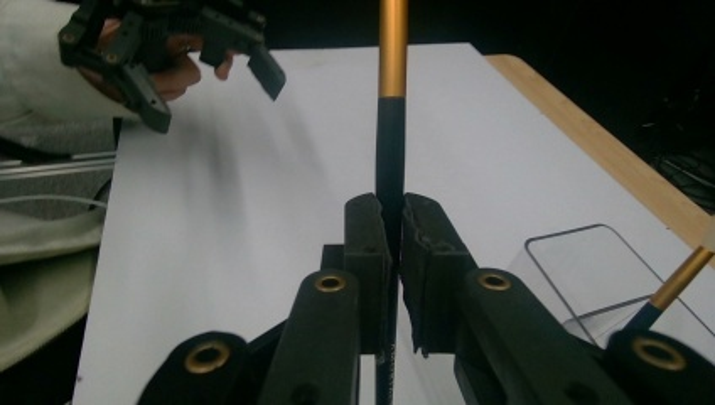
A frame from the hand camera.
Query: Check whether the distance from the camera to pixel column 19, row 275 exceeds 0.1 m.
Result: Yes.
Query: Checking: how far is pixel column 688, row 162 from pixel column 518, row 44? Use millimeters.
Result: Close to 960 mm.
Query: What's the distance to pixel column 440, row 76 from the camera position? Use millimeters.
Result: Depth: 514 mm.
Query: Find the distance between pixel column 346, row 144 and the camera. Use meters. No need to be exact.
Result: Around 0.39 m.
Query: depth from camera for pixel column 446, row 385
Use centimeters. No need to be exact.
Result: Maybe 24 cm.
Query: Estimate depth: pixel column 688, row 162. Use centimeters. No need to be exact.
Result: It's roughly 159 cm from the lens.
